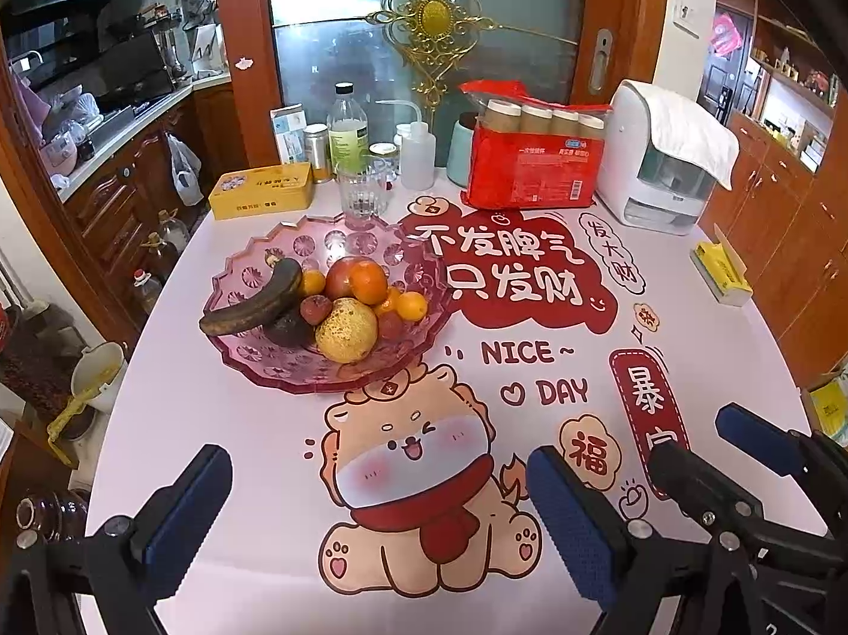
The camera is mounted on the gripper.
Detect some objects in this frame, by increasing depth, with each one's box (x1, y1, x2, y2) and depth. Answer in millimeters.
1. dark banana: [200, 258, 302, 336]; 361 mm
2. yellow round fruit: [315, 298, 378, 364]; 366 mm
3. orange fruit: [348, 259, 388, 306]; 376 mm
4. orange fruit: [396, 292, 428, 322]; 385 mm
5. yellow round fruit: [300, 270, 326, 298]; 408 mm
6. pink glass fruit bowl: [204, 214, 452, 394]; 450 mm
7. red plastic package: [460, 80, 611, 210]; 532 mm
8. green liquid bottle: [327, 82, 368, 173]; 560 mm
9. clear drinking glass: [335, 155, 392, 217]; 571 mm
10. yellow box: [209, 162, 314, 219]; 577 mm
11. white plastic squeeze bottle: [400, 121, 436, 190]; 580 mm
12. white bucket: [71, 342, 127, 414]; 1149 mm

